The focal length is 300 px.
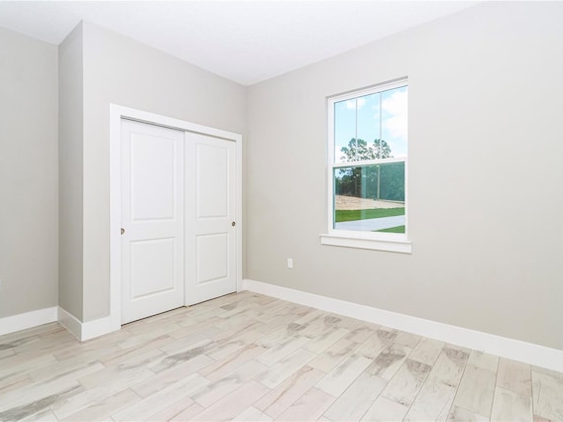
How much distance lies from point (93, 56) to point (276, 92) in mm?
1973

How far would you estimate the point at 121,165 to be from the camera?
3.00m

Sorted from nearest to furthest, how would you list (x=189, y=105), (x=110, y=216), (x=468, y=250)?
(x=468, y=250) < (x=110, y=216) < (x=189, y=105)

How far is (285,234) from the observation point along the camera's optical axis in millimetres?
3795

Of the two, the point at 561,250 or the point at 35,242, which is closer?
the point at 561,250

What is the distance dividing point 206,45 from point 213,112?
0.82 metres

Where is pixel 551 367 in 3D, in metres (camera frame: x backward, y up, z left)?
(-2.11, -1.14, -1.98)

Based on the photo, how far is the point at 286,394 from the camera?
189cm

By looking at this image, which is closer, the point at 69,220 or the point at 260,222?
the point at 69,220

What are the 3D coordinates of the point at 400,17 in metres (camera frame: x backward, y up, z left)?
(-2.61, 1.72, -1.07)

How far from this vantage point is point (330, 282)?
3369mm

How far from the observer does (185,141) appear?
11.6 feet

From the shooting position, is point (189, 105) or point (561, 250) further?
point (189, 105)

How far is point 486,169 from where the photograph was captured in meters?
2.38

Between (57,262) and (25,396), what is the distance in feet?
5.28

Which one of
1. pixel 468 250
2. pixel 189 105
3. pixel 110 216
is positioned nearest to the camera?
pixel 468 250

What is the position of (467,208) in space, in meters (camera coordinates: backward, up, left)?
(-2.47, 0.02, -1.58)

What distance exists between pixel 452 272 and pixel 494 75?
166 centimetres

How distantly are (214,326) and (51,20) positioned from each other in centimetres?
319

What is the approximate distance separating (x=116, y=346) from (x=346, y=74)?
11.2ft

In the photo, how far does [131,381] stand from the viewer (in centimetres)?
204

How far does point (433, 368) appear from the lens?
2.16 meters

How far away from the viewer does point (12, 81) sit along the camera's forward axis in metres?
2.91
